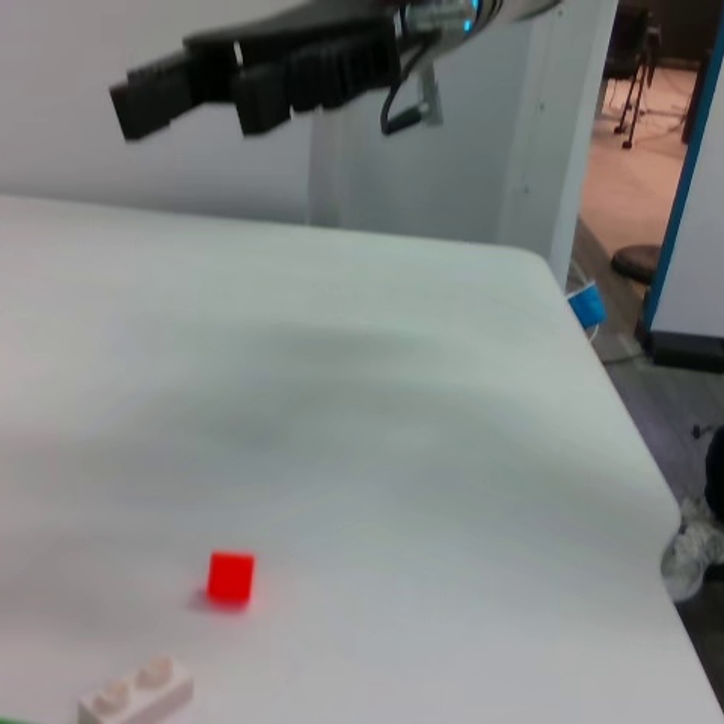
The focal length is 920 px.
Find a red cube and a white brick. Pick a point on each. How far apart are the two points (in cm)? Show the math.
Red cube: at (228, 576), depth ≈ 33.4 cm
White brick: at (136, 693), depth ≈ 28.1 cm
Difference across the image ≈ 3.0 cm
Depth difference = 33.4 − 28.1 = 5.3 cm
Distance = √(difference across the image² + depth difference²) = √(3.0² + 5.3²) = 6.1 cm
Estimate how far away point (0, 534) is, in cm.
36.1
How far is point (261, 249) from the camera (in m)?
0.705
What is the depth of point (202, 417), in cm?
46.1
